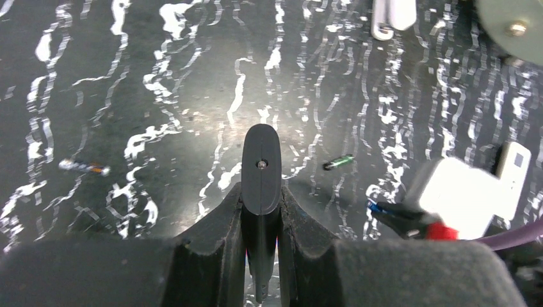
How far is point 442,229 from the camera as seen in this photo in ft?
0.57

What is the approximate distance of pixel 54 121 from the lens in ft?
0.90

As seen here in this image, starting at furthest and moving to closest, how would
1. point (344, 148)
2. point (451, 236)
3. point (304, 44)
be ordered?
point (344, 148) → point (304, 44) → point (451, 236)

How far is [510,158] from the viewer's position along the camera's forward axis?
1.549ft

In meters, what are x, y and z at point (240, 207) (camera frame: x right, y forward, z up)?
(-0.010, 0.108, -0.020)

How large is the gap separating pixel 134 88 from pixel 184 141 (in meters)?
0.08

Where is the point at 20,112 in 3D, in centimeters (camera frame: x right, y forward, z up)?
(-23.9, 26.6, 4.3)

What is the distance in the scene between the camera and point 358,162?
0.39m

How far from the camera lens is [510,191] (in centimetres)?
47.0

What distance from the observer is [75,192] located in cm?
28.3

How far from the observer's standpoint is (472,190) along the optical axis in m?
0.18

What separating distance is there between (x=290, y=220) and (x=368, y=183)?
33.8 cm

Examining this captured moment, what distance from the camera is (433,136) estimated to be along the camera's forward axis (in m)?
0.44

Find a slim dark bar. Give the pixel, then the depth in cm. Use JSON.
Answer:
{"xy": [260, 163], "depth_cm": 10.1}

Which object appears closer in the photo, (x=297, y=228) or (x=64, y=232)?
(x=297, y=228)

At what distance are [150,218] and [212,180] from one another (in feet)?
0.26

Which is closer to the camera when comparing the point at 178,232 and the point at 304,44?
the point at 178,232

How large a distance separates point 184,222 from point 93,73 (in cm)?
18.6
